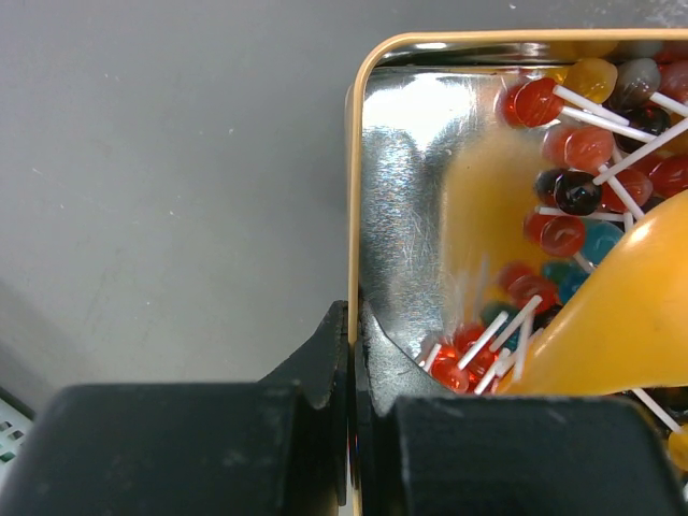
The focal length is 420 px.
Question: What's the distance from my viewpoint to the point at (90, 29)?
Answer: 19.4 centimeters

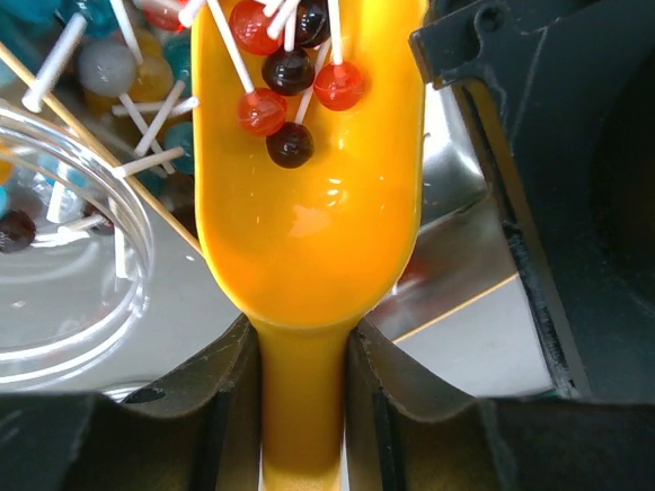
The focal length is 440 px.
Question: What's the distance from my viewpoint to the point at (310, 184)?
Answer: 13.6 centimeters

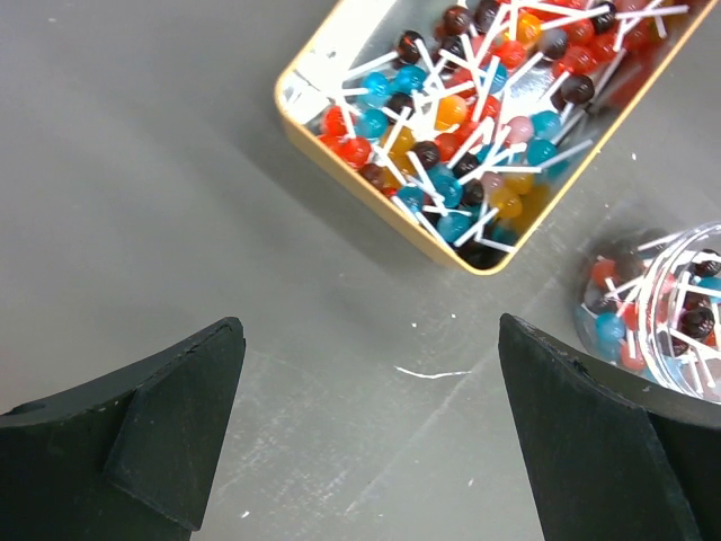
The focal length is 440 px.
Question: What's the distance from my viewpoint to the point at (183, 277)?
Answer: 21.3 centimeters

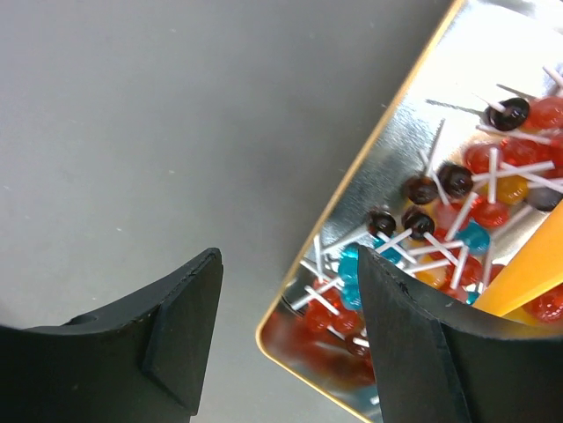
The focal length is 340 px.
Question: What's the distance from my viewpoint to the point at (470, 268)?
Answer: 16.4 centimeters

